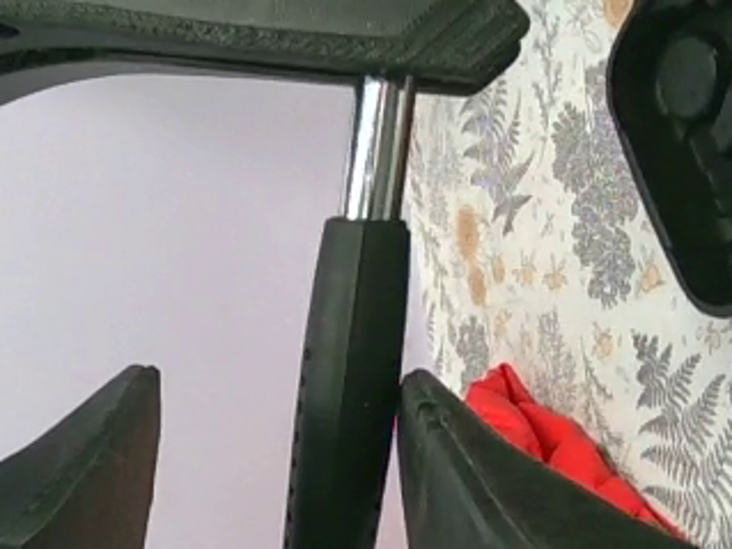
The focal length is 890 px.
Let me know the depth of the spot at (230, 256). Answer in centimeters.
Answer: 75.1
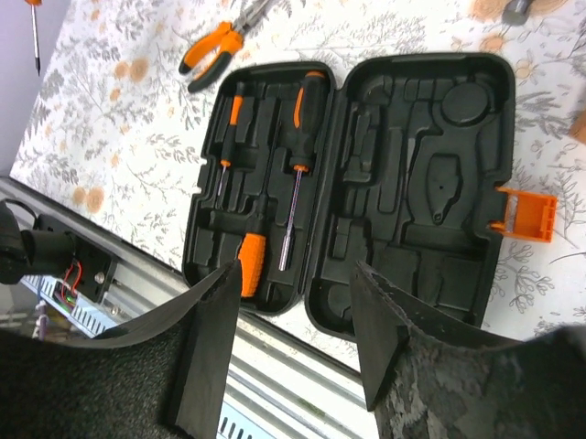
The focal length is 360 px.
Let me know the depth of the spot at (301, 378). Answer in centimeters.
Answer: 34.9
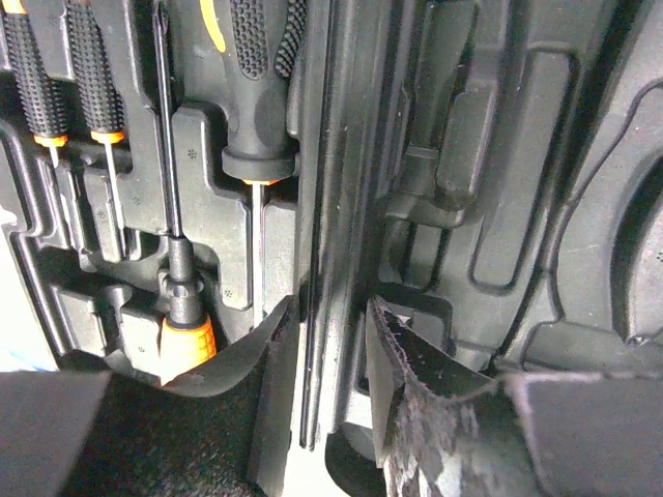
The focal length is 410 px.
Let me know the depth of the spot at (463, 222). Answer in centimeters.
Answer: 13.3
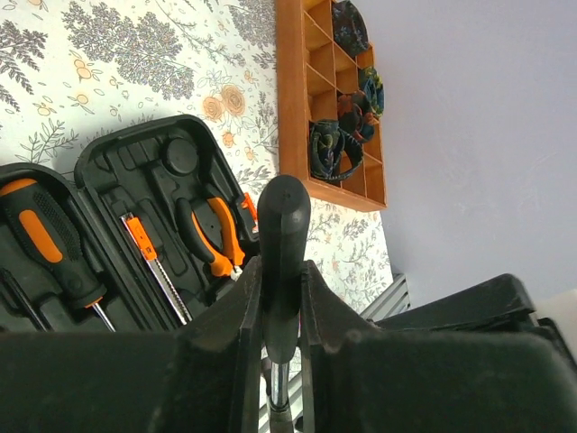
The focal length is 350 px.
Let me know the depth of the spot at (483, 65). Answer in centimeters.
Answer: 63.8
